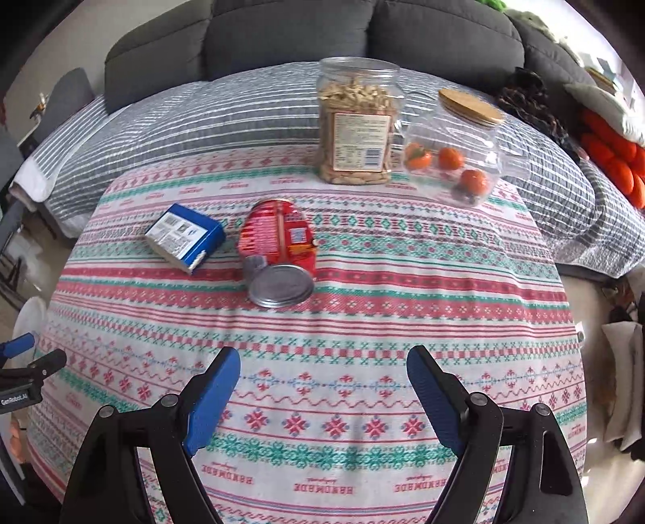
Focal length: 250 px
(1) Suppose the picture is rotated 270 degrees clockwise. Is the wooden lid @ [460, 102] then in the top or bottom half?
Solution: Top
(2) For someone standing in front of the camera and facing it, is the wooden lid to their left or right?
Solution: Left
(3) If a crop mistakenly cut the box @ [182, 235] out of the photo, which half was removed, left or right?
Solution: Left
